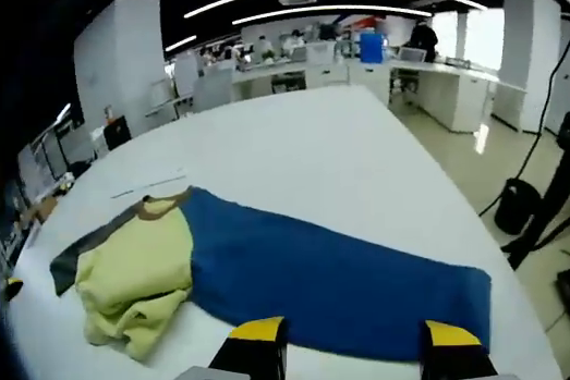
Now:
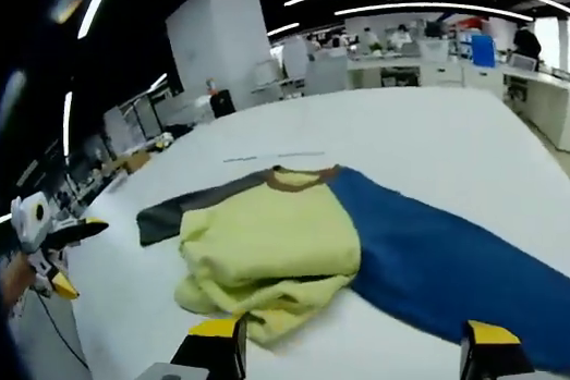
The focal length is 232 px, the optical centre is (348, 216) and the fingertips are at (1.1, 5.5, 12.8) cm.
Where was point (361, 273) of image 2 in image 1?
[194, 286]
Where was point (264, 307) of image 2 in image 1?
[129, 327]
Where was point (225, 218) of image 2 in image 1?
[106, 254]
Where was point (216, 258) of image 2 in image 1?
[93, 291]
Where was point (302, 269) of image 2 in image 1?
[148, 289]
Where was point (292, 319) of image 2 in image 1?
[150, 333]
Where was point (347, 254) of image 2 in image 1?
[179, 270]
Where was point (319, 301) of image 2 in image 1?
[164, 314]
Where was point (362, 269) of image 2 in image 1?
[194, 282]
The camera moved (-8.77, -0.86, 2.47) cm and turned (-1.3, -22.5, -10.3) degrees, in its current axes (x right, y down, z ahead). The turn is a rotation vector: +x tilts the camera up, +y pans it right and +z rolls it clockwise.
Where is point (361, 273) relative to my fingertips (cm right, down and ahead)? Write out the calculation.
Match in image 1: (194, 286)
Lens distortion: too large to triangulate
Estimated depth: about 20.2 cm
Right of the camera = (x - centre x) * depth / focal length = (361 - 348) * 20.2 / 232 = 1.1 cm
Down from the camera = (y - centre y) * depth / focal length = (273 - 216) * 20.2 / 232 = 5.0 cm
Offset = (right, down, depth) - fingertips = (1.1, 5.0, 20.2) - (1.1, 5.5, 12.8) = (0.0, -0.5, 7.4) cm
Between the fingers? no
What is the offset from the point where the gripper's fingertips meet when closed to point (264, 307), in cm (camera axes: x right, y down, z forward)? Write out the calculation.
Match in image 1: (129, 327)
Lens distortion: too large to triangulate
Estimated depth: about 17.3 cm
Right of the camera: about -7.0 cm
Down from the camera: about 7.6 cm
Offset = (right, down, depth) - fingertips = (-7.0, 7.6, 17.3) - (1.1, 5.5, 12.8) = (-8.1, 2.1, 4.5) cm
Between the fingers? no
